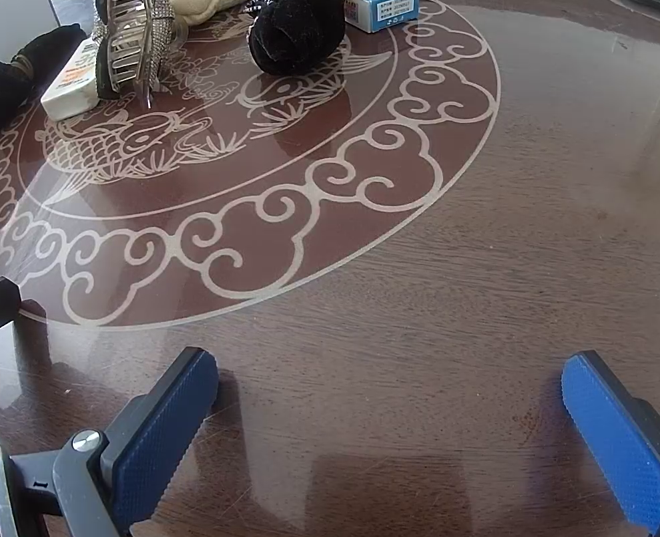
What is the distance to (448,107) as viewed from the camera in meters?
0.17

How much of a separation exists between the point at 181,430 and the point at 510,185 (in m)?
0.14

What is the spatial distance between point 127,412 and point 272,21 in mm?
162

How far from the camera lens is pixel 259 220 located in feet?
0.49

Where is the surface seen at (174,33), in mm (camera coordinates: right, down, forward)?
(-116, -160, 241)

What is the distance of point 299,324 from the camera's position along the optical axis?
127 mm

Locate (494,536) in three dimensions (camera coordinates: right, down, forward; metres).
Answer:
(0.041, 0.073, 0.087)

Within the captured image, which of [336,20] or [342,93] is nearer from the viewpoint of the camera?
[336,20]

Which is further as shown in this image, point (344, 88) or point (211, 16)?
point (211, 16)

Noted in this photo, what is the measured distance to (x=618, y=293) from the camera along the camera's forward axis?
0.381ft

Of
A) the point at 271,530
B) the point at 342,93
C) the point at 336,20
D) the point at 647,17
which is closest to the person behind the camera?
the point at 271,530

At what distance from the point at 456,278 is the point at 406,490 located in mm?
68

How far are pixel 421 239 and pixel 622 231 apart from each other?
0.08m

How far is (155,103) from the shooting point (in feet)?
0.66

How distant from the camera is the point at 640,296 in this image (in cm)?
11.4

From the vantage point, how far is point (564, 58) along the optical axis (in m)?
0.19

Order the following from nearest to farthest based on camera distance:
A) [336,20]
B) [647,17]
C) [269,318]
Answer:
[269,318] < [336,20] < [647,17]

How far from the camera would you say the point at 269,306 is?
0.13 meters

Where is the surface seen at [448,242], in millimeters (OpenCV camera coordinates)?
(40, -9, 135)

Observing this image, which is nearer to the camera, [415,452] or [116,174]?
[415,452]

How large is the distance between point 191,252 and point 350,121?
0.09 metres

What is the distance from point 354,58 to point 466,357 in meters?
0.17

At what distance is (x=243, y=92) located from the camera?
195 mm
